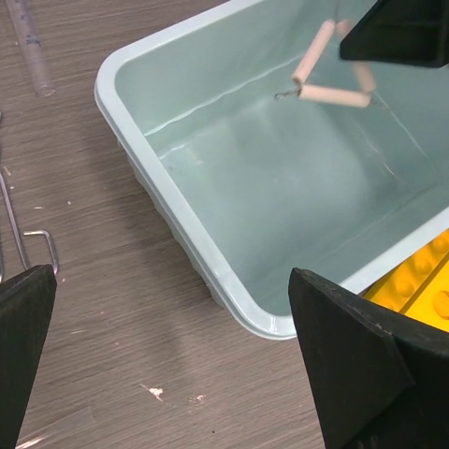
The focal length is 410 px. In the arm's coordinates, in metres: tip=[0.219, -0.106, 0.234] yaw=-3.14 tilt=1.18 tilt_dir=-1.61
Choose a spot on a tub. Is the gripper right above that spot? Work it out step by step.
Tub: pixel (194, 243)
Spot straight below the gripper: (146, 319)
Gap right in the image: about 0.021 m
Gap up in the image: about 0.033 m
Image right, in the arm's axes = (cos(yaw), sin(yaw)) = (cos(-3.14), sin(-3.14)) = (-1.000, -0.002)
Image up, in the arm's axes = (-sin(yaw), cos(yaw)) = (0.002, -1.000)
Move = gap right * image right + gap up * image up = 0.021 * (-1.000, -0.002) + 0.033 * (0.002, -1.000) = (-0.021, -0.033) m
Target = tip + move = (0.219, -0.106) + (-0.021, -0.033) = (0.198, -0.139) m
Distance to move = sqrt((-0.021)^2 + (-0.033)^2) = 0.039 m
Lined up (within 0.02 m)? 0.039 >= 0.02, so no
